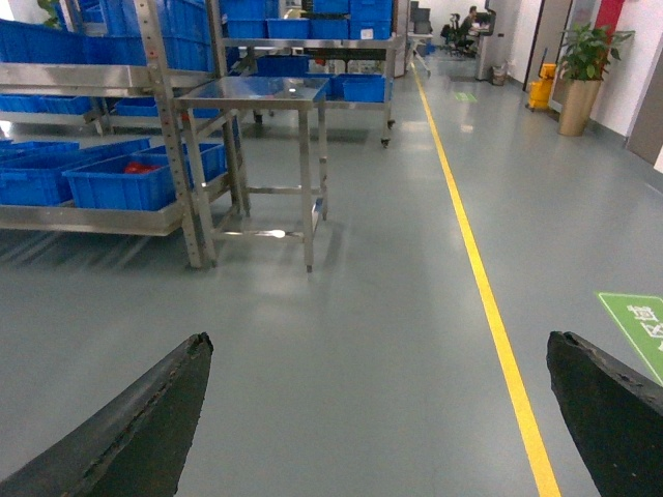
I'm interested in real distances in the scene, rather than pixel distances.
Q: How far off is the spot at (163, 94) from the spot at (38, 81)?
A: Close to 0.39 meters.
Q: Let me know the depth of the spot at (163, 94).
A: Maybe 1.52 meters.
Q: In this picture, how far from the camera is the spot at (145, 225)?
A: 1.67 meters.
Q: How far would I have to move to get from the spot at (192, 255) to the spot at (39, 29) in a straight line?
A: I get 1.02 meters.
